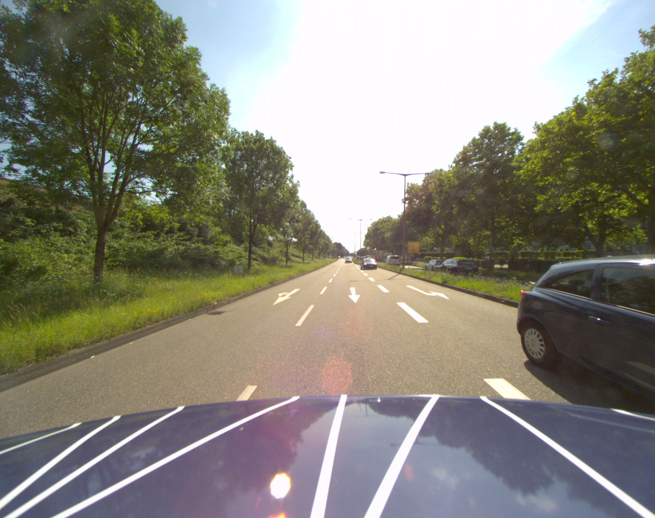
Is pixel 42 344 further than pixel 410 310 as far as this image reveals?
No

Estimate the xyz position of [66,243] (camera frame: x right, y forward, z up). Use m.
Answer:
(-12.34, 13.77, 0.76)

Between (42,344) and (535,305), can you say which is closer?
(535,305)

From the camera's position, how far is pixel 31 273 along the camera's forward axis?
1057 centimetres

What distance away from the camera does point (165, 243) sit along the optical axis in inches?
815

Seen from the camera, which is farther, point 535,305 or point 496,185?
point 496,185

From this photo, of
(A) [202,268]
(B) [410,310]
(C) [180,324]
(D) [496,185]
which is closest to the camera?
(C) [180,324]

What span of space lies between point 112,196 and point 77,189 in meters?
3.04

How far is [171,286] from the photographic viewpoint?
13.1m

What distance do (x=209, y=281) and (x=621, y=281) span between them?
15.2m

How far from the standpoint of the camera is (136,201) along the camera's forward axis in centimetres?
1324

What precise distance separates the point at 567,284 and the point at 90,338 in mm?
7510

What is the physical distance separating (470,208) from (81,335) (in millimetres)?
26703

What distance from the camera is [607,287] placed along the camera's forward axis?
2.54 metres

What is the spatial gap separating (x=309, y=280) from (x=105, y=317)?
1446cm

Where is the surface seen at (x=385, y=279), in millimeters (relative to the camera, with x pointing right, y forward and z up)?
(4426, 19873, -1499)

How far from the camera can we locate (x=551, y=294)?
332 cm

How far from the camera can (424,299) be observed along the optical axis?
10231 mm

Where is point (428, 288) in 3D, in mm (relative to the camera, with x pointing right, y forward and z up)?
(5145, 13398, -1503)

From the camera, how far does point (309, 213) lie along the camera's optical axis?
126 ft

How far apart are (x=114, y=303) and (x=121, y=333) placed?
3420 millimetres

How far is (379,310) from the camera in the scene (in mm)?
8477

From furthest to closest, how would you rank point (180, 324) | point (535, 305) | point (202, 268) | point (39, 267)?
point (202, 268)
point (39, 267)
point (180, 324)
point (535, 305)
